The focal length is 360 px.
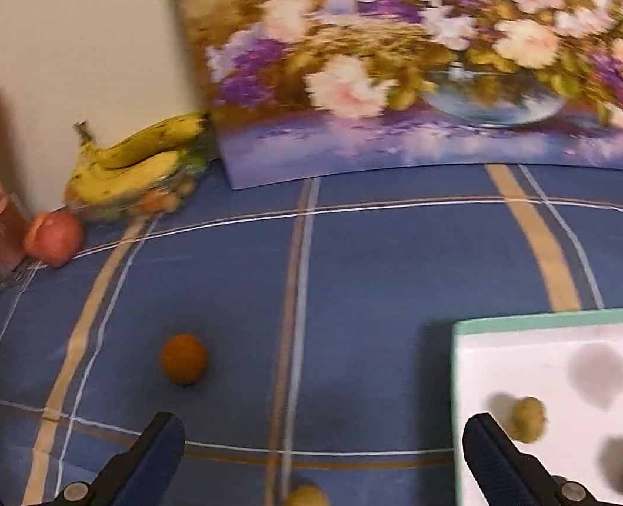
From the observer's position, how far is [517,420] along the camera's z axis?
0.523 ft

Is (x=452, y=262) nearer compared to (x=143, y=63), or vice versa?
(x=452, y=262)

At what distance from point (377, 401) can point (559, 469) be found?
126 millimetres

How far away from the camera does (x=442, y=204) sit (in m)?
0.324

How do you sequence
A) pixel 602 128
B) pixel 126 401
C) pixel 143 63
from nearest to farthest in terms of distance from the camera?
pixel 126 401, pixel 602 128, pixel 143 63

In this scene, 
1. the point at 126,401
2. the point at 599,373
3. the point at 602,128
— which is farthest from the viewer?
the point at 602,128

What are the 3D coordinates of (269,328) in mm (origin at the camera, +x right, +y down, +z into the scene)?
(-32, 56, 264)

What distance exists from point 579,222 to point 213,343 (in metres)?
0.345

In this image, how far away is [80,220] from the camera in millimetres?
431

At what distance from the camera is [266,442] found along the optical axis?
0.661 feet

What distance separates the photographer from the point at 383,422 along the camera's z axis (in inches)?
7.73

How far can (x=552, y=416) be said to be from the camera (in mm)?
168

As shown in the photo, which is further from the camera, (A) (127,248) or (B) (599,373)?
(A) (127,248)

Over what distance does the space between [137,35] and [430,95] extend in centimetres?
36.5

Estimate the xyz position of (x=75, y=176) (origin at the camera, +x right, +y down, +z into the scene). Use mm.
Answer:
(-319, -119, 411)

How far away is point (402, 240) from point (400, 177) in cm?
10.1

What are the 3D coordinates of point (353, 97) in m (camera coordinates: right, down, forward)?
(0.042, -0.163, 0.350)

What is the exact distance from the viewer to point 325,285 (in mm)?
281

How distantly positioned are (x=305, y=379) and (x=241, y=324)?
0.241ft

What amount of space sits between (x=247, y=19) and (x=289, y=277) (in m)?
0.270

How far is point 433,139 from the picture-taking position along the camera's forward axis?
0.361 metres

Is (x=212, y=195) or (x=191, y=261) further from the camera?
(x=212, y=195)

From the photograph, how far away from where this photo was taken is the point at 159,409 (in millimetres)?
232
